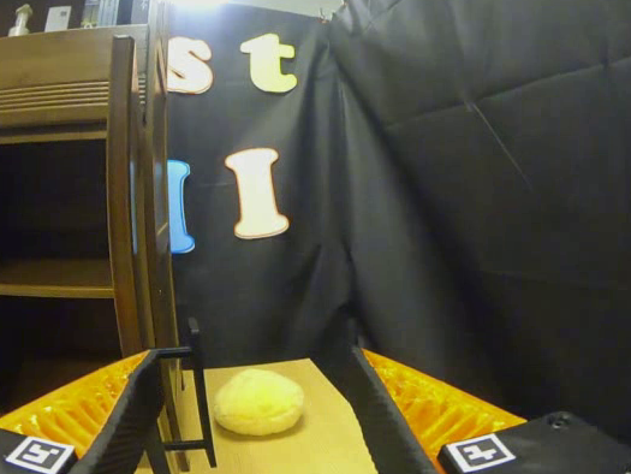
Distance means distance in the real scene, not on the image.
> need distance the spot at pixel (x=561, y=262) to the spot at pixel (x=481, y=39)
About 20.7 in, straight-line.
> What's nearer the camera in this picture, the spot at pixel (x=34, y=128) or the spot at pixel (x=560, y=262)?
The spot at pixel (x=34, y=128) sits closer.
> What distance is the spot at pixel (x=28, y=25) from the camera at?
Its depth is about 22.1 in.
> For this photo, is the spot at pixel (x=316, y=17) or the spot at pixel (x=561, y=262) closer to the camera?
Looks like the spot at pixel (x=561, y=262).
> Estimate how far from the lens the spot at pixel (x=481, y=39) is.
Looks like 26.2 in.
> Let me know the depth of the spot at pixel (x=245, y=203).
The spot at pixel (x=245, y=203) sits about 49.7 in away.
